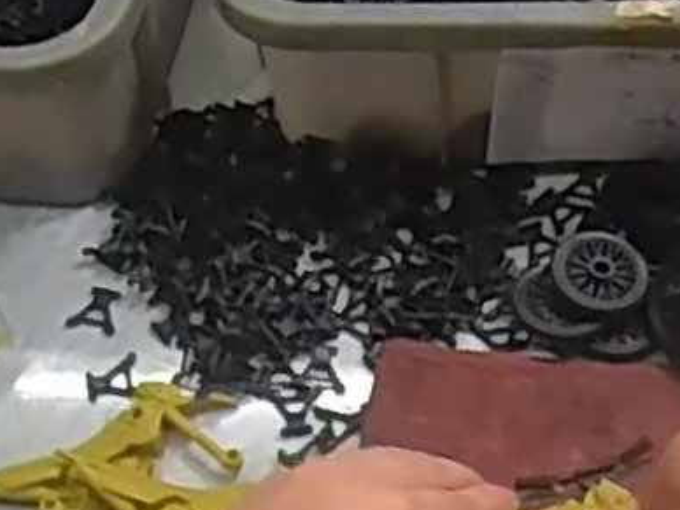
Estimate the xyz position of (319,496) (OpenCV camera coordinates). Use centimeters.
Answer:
(-0.6, 6.8, 35.3)

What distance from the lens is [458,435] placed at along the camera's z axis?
1.483 feet

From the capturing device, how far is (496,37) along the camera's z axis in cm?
46.1

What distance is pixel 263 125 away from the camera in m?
0.567

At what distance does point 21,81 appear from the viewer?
47.3cm

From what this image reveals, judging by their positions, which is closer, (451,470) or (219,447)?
(451,470)

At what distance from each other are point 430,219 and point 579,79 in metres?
0.084

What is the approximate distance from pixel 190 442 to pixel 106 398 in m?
0.038

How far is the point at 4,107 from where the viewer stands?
50.8 centimetres

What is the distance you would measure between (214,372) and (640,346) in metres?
0.164

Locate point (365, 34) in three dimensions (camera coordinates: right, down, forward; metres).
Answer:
(0.010, -0.082, 0.471)

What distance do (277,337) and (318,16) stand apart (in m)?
0.124

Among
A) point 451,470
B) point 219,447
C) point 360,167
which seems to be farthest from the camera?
point 360,167

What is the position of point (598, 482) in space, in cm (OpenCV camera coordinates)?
(8.7, 7.7, 41.9)

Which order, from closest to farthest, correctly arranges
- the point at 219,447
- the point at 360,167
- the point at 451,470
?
the point at 451,470 → the point at 219,447 → the point at 360,167

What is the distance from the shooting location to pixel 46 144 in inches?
20.65

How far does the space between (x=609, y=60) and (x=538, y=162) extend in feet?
0.234

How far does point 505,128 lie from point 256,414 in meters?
0.155

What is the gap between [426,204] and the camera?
0.526 meters

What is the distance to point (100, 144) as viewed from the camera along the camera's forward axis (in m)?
0.530

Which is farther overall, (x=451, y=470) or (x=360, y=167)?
(x=360, y=167)

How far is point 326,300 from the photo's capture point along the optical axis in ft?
1.656
